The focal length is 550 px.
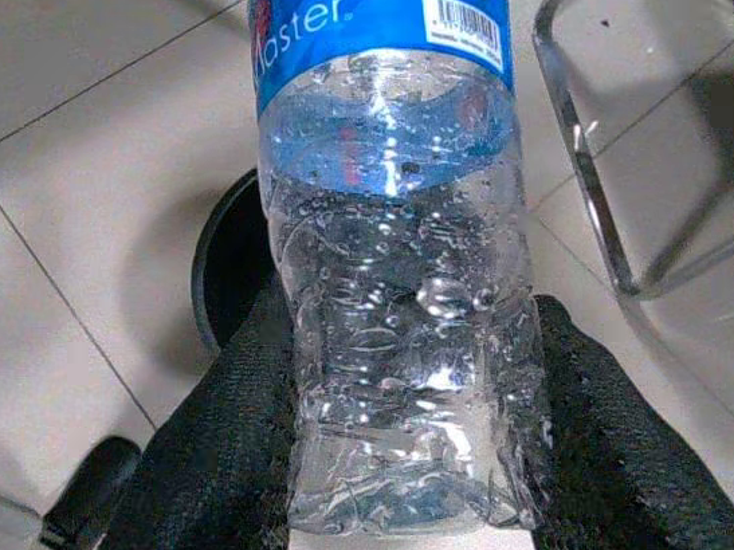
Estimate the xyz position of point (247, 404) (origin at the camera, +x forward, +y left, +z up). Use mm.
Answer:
(67, 15, -16)

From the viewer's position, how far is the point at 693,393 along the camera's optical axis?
635 mm

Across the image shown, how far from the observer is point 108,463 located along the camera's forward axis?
0.575 metres

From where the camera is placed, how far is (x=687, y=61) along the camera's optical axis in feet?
2.600

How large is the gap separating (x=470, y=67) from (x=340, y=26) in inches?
0.80

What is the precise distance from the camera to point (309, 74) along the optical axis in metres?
0.081

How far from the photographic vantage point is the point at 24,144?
2.303ft

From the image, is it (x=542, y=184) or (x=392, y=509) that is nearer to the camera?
(x=392, y=509)

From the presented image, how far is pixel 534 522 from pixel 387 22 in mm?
73

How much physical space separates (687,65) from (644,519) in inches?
36.25

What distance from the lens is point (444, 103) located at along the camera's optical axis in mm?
80

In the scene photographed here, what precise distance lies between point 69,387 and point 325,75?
640mm

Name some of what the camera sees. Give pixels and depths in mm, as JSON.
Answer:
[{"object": "crumpled plastic bottle", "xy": [396, 279], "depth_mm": 77}]

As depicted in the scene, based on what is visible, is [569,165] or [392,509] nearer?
[392,509]

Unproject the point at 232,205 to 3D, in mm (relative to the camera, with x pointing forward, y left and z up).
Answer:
(441, 109, 56)

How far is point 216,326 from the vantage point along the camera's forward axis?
1.419 ft

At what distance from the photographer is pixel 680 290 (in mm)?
671
